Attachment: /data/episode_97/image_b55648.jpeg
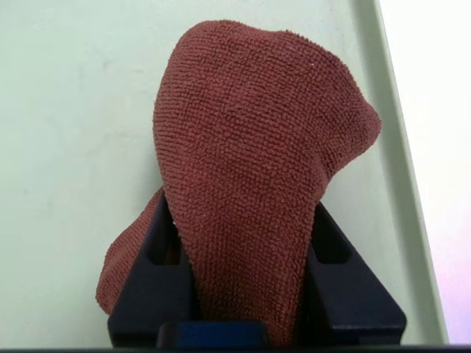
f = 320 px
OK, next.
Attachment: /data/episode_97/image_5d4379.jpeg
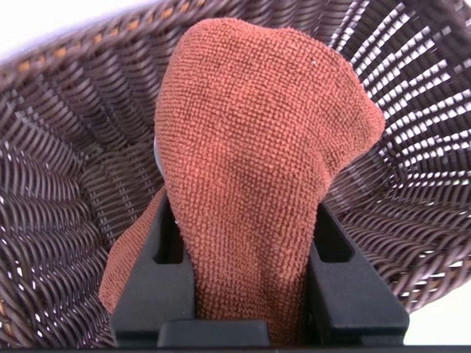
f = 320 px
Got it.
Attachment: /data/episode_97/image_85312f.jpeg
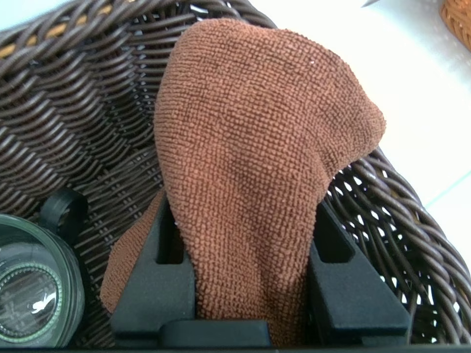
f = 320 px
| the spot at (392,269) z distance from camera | 0.136 m. |
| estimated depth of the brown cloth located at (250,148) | 0.079 m. |
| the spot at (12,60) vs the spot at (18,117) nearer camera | The spot at (12,60). |
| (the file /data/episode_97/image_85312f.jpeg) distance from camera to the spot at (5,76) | 0.115 m. |
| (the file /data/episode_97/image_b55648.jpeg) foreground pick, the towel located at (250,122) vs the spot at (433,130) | The towel located at (250,122). |
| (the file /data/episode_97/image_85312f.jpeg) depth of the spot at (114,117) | 0.176 m. |
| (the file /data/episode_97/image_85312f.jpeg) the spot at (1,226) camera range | 0.137 m. |
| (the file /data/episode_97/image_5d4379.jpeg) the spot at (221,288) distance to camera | 0.079 m. |
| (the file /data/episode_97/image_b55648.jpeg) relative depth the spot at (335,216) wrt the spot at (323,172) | 0.078 m. |
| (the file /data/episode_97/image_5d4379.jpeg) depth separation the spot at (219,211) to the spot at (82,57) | 0.082 m. |
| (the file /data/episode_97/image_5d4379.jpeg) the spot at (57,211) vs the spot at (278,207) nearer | The spot at (278,207). |
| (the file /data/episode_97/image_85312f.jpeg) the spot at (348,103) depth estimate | 0.087 m. |
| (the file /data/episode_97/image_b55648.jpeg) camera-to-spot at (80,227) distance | 0.162 m. |
